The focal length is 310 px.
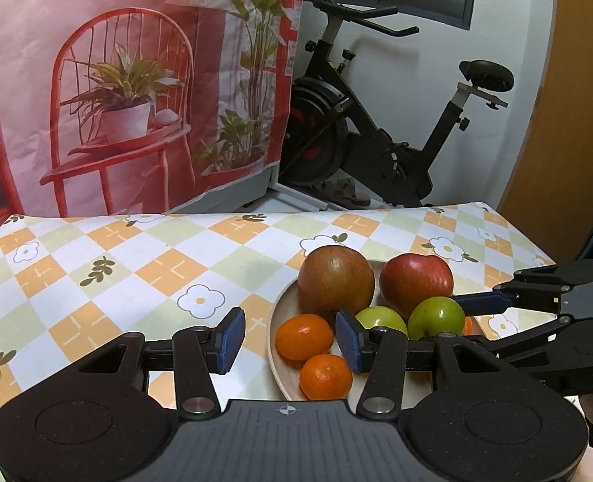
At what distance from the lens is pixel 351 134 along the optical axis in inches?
47.76

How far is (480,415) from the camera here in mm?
48

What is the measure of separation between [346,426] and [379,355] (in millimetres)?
41

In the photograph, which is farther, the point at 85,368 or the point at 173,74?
the point at 173,74

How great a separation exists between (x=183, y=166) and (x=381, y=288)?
0.761 meters

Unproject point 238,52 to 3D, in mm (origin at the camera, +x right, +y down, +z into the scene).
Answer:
(-177, -593, 820)

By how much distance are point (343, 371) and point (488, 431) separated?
15.9cm

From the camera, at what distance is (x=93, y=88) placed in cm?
49.8

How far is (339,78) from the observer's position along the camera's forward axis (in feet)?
3.613

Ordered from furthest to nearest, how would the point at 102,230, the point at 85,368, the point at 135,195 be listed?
the point at 135,195 > the point at 102,230 > the point at 85,368

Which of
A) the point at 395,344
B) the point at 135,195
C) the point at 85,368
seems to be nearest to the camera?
the point at 85,368

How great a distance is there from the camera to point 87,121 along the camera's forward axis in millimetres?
526

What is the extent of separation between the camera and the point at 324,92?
1.147 metres

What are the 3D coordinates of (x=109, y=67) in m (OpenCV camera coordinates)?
(-0.410, -0.387, 0.505)

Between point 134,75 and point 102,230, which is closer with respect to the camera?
point 102,230

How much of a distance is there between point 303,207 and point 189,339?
1268 mm

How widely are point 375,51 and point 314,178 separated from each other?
68.9cm

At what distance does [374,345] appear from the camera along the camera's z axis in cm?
11.0

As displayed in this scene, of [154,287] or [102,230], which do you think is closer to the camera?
[154,287]

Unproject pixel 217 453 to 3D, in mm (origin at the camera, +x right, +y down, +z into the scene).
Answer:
(-14, 38, 44)

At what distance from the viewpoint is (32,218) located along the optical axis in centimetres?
32.6

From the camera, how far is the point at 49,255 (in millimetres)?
271

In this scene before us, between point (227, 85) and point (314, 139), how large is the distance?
49.4 cm
